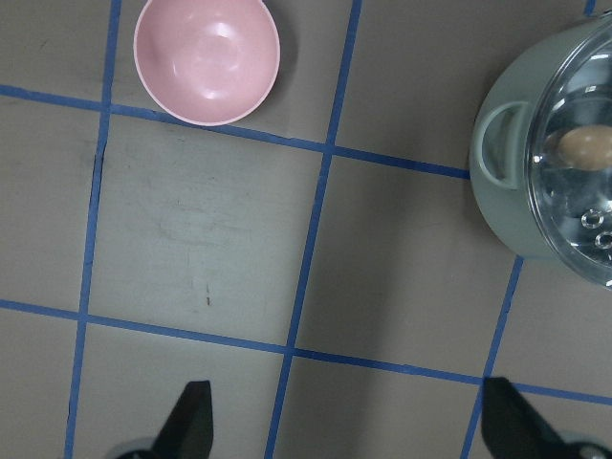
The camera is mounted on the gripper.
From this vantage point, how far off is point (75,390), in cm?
Point (75,390) sits about 51.8 centimeters away.

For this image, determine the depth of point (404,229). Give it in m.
The depth is 0.496 meters.

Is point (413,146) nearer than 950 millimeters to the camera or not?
yes

